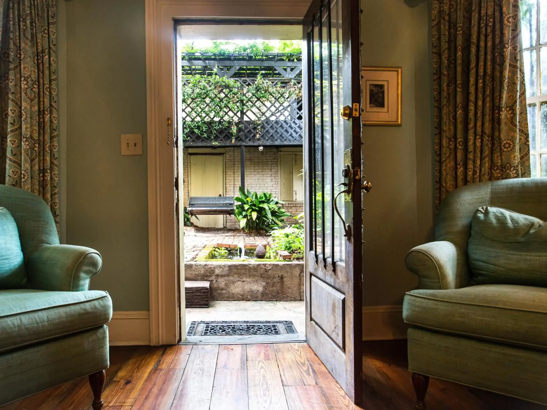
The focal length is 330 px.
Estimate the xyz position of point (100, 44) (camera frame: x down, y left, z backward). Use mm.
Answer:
(-966, 1043, -2002)

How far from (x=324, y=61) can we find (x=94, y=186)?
1.52 metres

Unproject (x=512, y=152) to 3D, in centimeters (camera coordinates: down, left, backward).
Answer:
(-29, -131, -184)

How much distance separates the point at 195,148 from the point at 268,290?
7776 mm

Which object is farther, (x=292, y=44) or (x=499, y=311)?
(x=292, y=44)

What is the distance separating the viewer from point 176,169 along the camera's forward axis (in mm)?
2063

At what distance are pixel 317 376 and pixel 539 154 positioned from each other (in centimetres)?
184

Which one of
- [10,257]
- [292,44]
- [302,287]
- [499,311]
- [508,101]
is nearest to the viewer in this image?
[499,311]

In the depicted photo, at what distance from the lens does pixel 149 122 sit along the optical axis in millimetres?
1983

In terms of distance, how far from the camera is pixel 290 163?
1047 centimetres

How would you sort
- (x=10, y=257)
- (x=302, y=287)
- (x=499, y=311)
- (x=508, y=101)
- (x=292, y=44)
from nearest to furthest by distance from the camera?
(x=499, y=311)
(x=10, y=257)
(x=508, y=101)
(x=302, y=287)
(x=292, y=44)

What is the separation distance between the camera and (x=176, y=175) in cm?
206

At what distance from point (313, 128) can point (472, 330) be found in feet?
4.11

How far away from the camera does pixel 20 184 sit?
1.80m

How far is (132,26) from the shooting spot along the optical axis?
200 centimetres

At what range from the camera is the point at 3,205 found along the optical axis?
5.25 ft

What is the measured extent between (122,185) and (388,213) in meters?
1.64

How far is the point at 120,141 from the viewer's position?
2.01 metres

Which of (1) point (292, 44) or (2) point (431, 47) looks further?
(1) point (292, 44)

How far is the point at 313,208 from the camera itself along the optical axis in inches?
74.9

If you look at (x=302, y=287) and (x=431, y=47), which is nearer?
(x=431, y=47)

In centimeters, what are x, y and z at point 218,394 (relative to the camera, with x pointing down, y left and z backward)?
(82, 24, -144)

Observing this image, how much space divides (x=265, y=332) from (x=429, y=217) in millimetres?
1325
